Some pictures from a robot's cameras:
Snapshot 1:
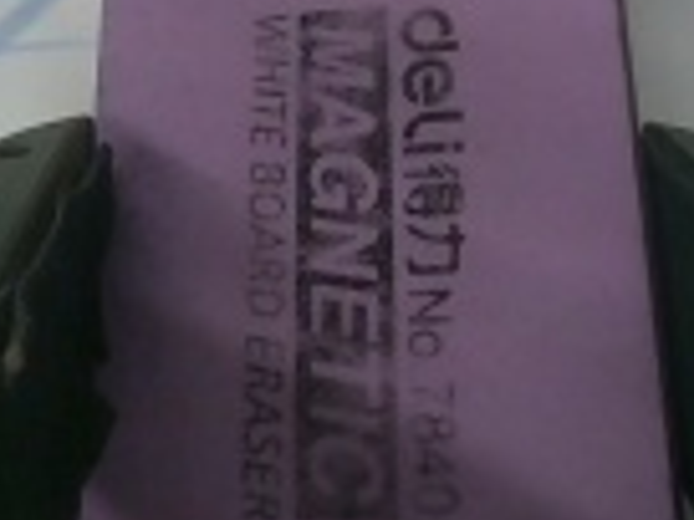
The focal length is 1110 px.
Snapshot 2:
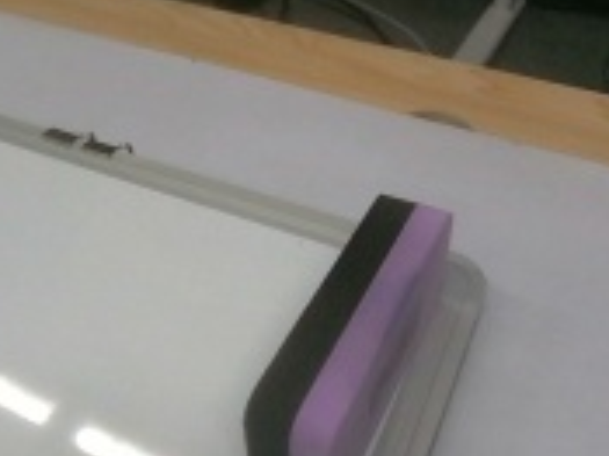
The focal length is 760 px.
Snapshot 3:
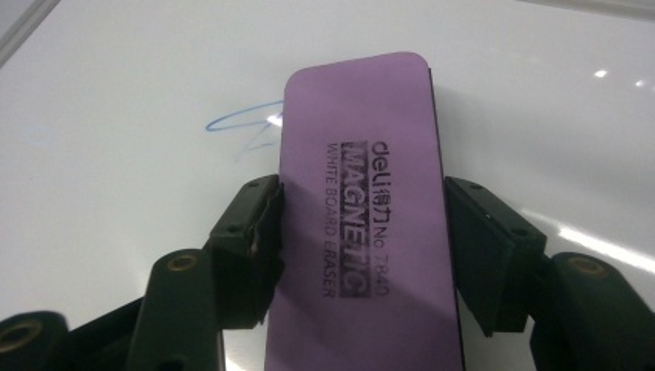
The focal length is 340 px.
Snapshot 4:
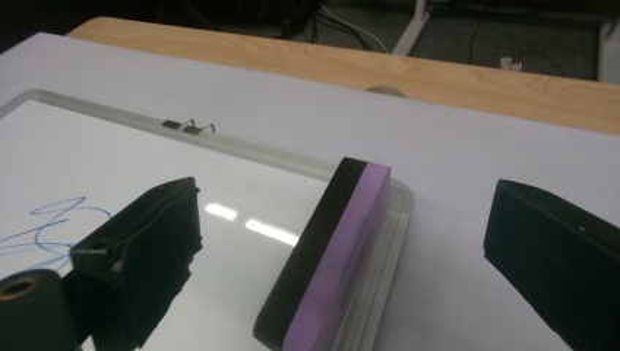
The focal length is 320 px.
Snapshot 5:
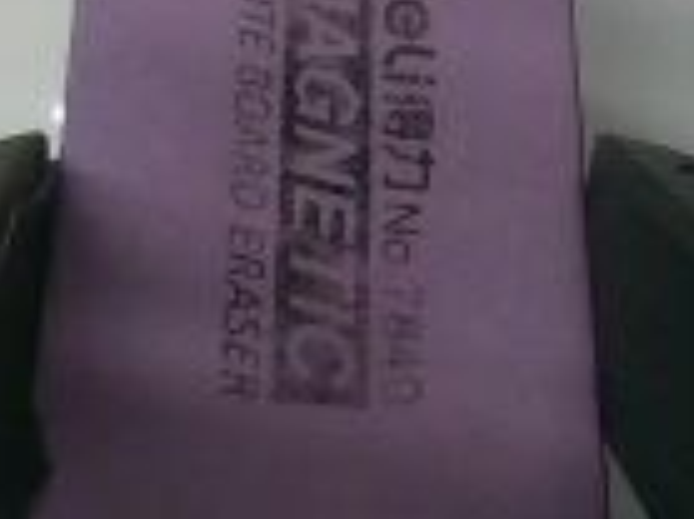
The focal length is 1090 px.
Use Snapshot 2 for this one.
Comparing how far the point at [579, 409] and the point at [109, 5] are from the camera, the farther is the point at [109, 5].
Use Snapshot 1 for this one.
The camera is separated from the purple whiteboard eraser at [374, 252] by 0.09 m.
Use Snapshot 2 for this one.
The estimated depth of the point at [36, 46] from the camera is 0.48 m.
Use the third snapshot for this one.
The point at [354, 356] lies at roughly 0.08 m from the camera.
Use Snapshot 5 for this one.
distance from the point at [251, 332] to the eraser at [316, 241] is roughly 0.01 m
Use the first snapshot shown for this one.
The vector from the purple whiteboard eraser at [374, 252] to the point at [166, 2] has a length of 0.03 m.
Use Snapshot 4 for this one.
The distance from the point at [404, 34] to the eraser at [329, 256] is 1.58 m.
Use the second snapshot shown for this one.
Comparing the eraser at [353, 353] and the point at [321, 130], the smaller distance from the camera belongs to the eraser at [353, 353].
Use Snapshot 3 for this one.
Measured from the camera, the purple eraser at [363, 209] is 0.09 m away.
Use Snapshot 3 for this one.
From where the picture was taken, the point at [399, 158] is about 0.09 m away.
